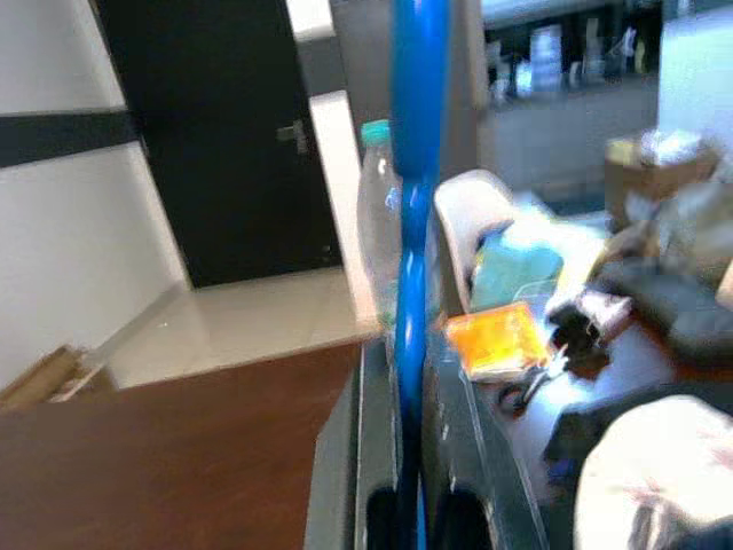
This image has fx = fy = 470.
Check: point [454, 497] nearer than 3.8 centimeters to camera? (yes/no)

No

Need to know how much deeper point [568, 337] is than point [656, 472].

25.9 centimeters

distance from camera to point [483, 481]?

6.7 centimeters

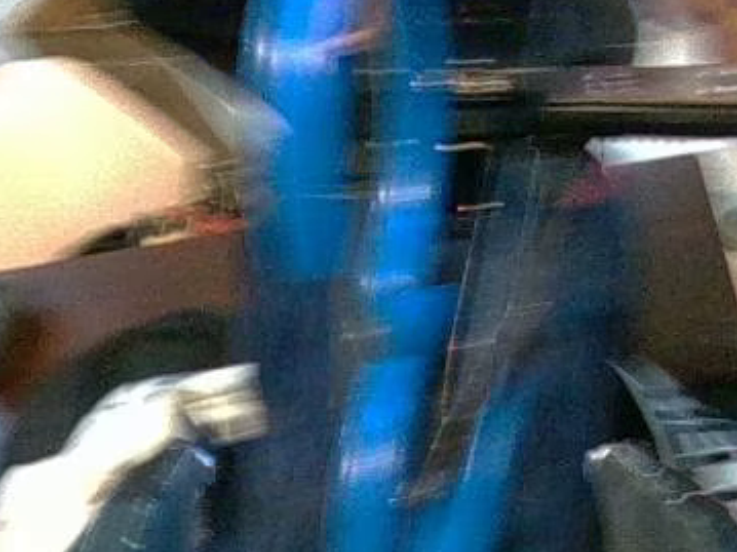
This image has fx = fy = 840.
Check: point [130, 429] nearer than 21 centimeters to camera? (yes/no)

No

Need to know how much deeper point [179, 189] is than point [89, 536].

84.5 centimeters

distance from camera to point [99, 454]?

44.6 centimeters

